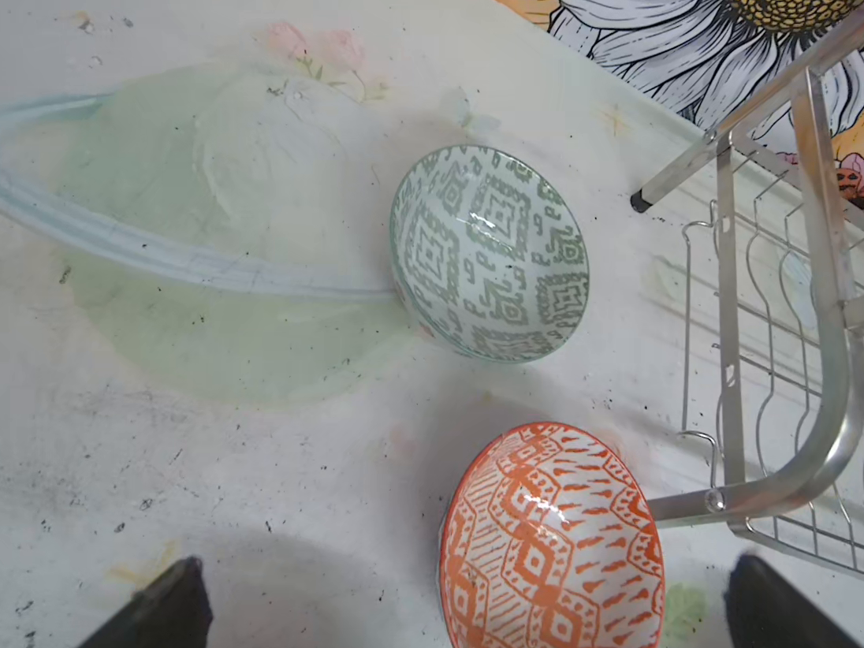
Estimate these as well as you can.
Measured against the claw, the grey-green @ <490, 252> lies right.
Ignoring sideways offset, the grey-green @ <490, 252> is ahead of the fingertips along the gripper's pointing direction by 10in.
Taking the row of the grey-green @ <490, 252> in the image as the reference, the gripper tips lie below it.
